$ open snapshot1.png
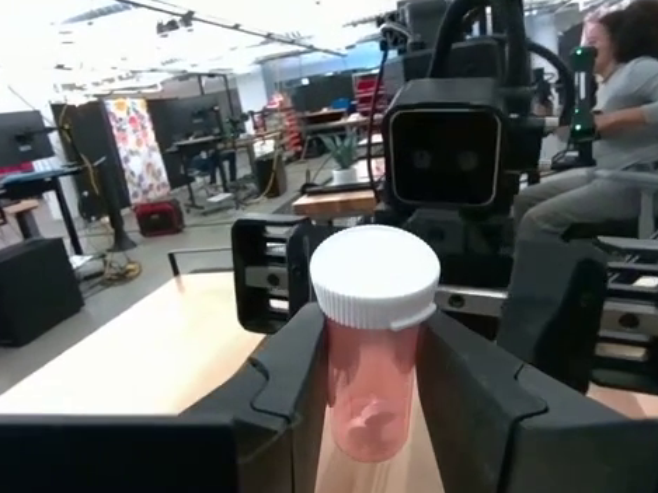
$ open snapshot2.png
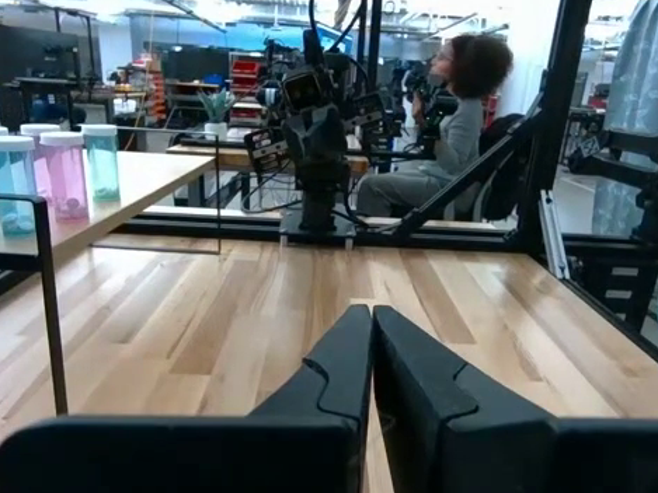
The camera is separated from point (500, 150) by 71 centimeters.
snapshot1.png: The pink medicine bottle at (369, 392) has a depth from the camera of 10 centimeters.
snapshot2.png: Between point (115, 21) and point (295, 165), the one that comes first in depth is point (295, 165).
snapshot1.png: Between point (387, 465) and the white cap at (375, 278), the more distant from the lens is point (387, 465).
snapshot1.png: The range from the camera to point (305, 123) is 525 centimeters.
